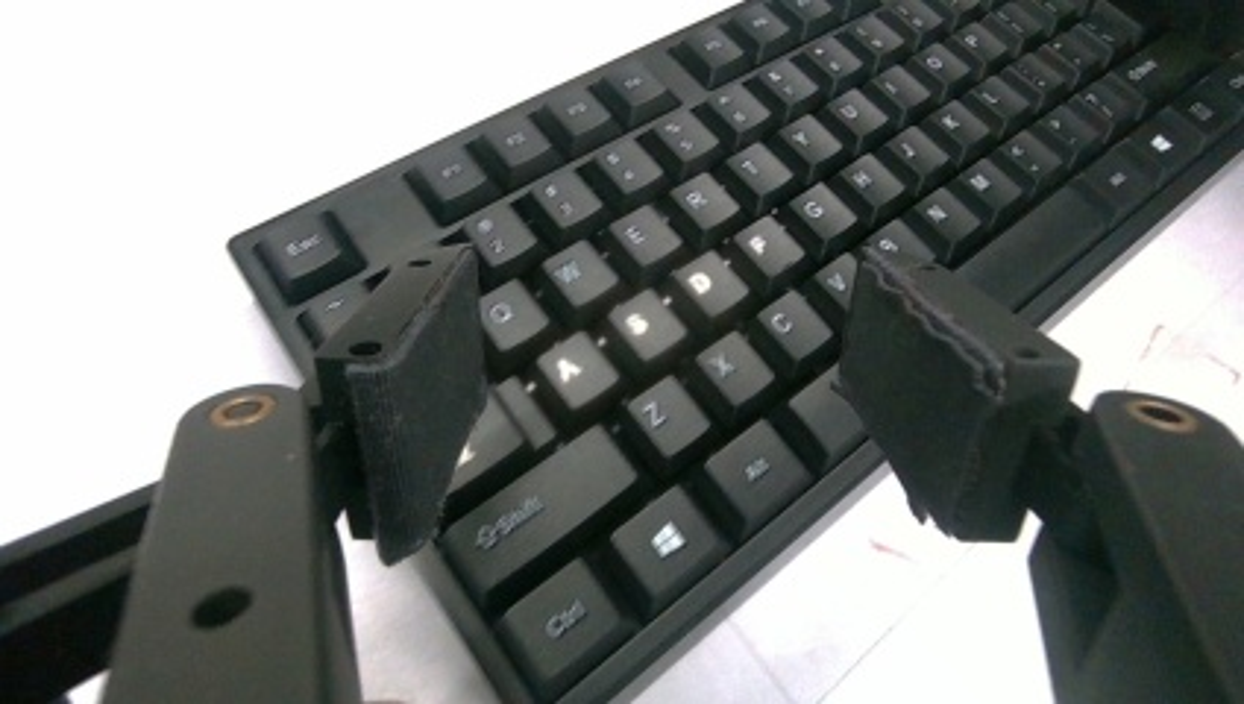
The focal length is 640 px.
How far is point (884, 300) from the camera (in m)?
0.095
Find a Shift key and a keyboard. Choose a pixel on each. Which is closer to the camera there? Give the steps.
Shift key: pixel (506, 541), depth ≈ 11.8 cm
Keyboard: pixel (981, 136), depth ≈ 17.6 cm
Depths: 11.8 < 17.6
Closer: Shift key
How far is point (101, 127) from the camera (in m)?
0.175
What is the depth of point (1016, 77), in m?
0.190
